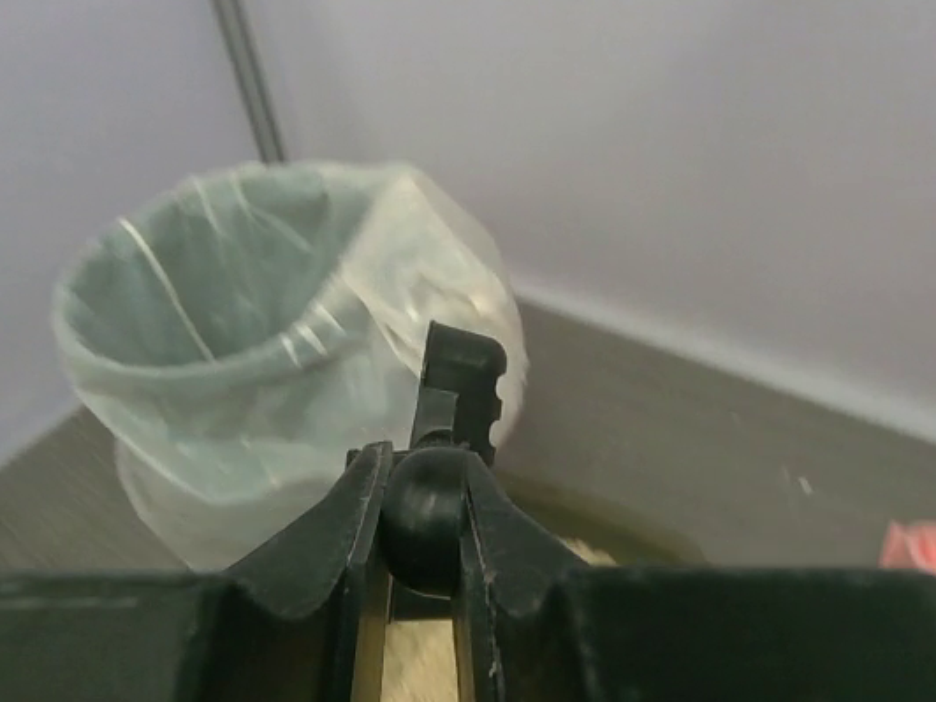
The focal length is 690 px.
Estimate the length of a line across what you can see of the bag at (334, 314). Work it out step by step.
True span ≈ 28.1 cm
Edges: (102, 420), (491, 243)
Span in the image = √((491 − 102)² + (420 − 243)²) = 427 px
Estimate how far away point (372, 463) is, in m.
0.131
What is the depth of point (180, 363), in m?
0.563
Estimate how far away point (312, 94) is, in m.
0.858
